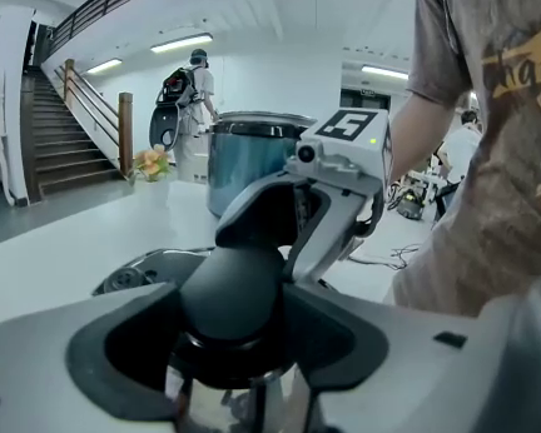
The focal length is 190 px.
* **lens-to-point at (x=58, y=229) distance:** 0.23m.
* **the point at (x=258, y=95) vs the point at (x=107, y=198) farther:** The point at (x=258, y=95).
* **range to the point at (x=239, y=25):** 2.11m.
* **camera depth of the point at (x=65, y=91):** 1.79m.
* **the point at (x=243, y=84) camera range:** 2.64m.
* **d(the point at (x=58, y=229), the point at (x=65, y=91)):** 4.49m.
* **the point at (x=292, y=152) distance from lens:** 0.28m.
